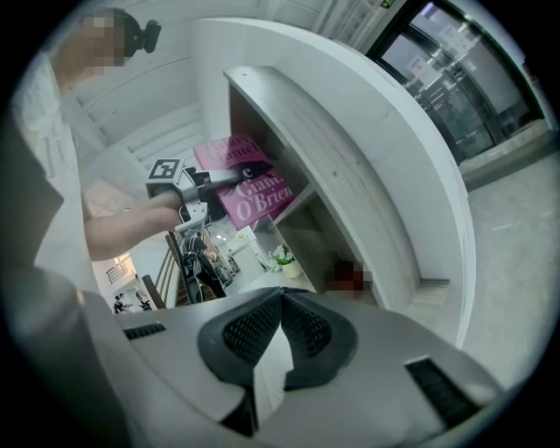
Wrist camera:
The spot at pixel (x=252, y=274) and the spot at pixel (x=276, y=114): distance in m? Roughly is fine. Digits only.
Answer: 2.34
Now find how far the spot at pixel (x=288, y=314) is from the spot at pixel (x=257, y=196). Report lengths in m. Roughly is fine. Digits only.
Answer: 0.24
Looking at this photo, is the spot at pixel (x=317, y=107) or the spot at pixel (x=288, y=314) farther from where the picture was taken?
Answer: spot at pixel (x=317, y=107)
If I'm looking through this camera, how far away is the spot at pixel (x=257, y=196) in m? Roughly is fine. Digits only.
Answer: 0.29
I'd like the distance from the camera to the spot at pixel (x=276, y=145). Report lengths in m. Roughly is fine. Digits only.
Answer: 0.40
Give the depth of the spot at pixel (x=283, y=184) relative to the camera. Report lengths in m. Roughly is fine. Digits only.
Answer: 0.32
